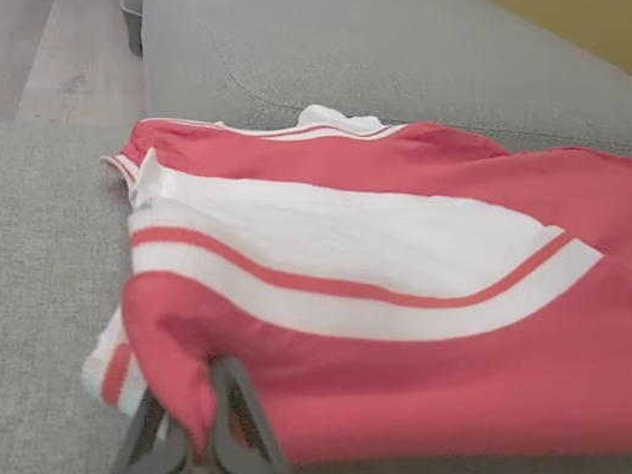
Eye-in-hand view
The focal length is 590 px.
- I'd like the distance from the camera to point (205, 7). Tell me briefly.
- Maybe 750 millimeters.
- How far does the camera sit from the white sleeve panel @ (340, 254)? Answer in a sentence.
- I'd estimate 191 millimeters.
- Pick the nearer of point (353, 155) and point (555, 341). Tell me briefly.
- point (555, 341)
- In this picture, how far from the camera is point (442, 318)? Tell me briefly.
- 174 millimeters from the camera.
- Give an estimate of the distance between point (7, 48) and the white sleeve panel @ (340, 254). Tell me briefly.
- 1606 millimeters
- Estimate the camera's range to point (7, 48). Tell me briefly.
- Close to 1486 millimeters.
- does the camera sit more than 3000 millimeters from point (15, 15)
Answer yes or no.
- No
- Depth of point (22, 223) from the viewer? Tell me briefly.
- Depth: 193 millimeters.
